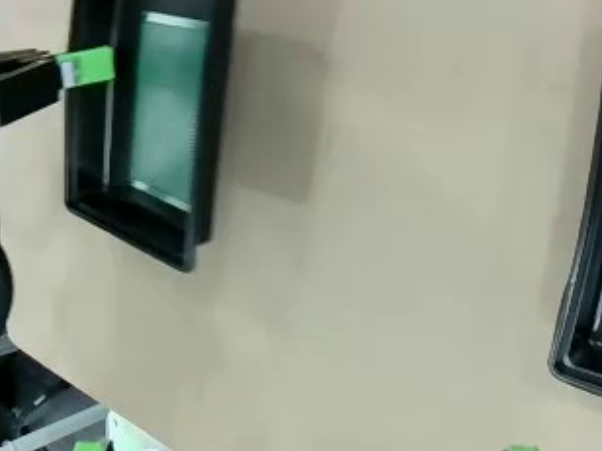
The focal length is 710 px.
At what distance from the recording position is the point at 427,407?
410mm

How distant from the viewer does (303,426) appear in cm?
47.5

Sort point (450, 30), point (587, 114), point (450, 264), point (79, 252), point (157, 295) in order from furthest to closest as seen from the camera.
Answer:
point (79, 252), point (157, 295), point (450, 264), point (450, 30), point (587, 114)

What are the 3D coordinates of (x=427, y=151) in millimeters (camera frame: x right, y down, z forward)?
(70, -41, 383)

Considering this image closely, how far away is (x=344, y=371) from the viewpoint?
446 mm

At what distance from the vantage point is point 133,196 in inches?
19.29

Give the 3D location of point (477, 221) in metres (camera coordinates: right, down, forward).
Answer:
(0.096, -0.003, 0.371)

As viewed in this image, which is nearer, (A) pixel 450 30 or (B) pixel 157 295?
(A) pixel 450 30

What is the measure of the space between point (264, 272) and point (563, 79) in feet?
0.785

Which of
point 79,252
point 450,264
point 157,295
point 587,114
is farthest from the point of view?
point 79,252

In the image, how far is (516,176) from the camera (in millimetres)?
352

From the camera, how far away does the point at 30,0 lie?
60.5 centimetres

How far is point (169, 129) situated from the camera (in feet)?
1.462

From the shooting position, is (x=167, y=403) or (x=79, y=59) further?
(x=167, y=403)

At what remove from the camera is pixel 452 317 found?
39.0 centimetres

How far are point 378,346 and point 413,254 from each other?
6.6cm

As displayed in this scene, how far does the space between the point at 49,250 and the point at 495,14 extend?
477 mm

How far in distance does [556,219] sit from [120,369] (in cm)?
41.7

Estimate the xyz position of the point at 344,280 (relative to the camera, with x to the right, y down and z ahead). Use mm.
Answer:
(27, 34, 434)

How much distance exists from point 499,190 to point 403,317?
0.100 meters

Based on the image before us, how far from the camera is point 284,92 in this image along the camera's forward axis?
0.438 m

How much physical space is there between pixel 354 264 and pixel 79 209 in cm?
20.8

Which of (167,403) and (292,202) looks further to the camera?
(167,403)
